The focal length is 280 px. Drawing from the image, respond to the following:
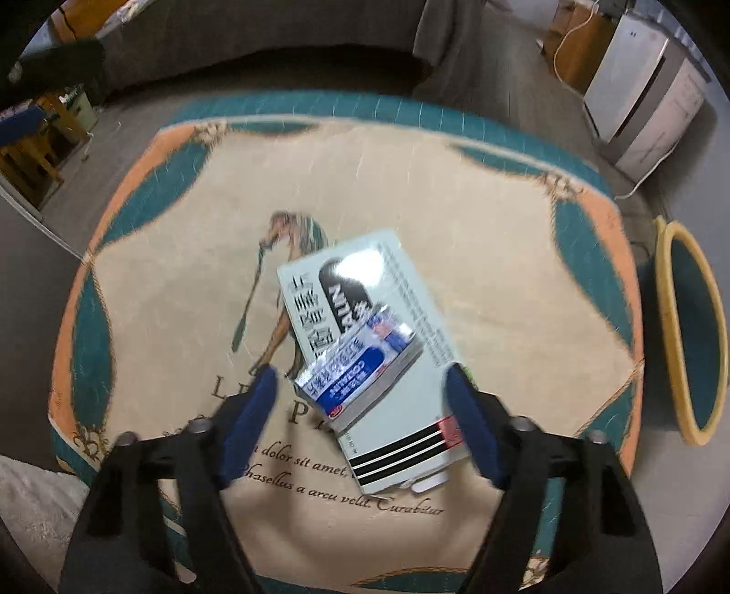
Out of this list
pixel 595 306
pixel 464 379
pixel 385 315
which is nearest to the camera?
pixel 464 379

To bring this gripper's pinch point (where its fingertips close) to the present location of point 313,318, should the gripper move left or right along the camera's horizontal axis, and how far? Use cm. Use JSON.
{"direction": "left", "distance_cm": 2.5}

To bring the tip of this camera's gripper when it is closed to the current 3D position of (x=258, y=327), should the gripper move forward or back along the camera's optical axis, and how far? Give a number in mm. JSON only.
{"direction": "forward", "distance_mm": 27}

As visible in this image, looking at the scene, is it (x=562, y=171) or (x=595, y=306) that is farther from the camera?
(x=562, y=171)

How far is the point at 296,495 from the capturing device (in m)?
0.122

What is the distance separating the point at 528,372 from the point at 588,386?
0.172 ft

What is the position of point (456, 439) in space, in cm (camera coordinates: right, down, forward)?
(4.5, 6.6, 11.5)

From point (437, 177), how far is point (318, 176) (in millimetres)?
88

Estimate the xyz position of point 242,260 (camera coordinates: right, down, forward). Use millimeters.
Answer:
(-77, -25, 171)

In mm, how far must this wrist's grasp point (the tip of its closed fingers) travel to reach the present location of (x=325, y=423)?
37

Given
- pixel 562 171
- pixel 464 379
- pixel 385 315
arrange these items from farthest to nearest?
pixel 562 171
pixel 385 315
pixel 464 379

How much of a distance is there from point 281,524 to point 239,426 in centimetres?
9.5

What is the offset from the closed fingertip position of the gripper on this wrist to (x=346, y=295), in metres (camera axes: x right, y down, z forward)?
(-0.009, -0.038, 0.012)

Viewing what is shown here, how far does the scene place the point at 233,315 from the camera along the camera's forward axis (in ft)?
0.520

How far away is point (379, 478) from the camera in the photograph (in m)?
0.112

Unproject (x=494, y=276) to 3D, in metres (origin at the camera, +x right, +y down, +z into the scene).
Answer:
(0.085, -0.014, 0.164)

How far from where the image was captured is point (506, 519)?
0.040 meters

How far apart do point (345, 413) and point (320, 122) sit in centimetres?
22.1

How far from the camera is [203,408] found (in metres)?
0.138

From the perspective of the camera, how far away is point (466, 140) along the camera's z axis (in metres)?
0.196

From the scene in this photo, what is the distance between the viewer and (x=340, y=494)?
123mm

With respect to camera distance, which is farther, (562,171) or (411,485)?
(562,171)

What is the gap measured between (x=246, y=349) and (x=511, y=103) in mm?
956

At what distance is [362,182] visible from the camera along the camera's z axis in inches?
7.42

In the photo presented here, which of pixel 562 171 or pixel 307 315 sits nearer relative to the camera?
pixel 307 315

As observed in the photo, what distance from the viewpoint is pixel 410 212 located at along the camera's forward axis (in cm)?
18.1

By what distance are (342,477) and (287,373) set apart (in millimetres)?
65
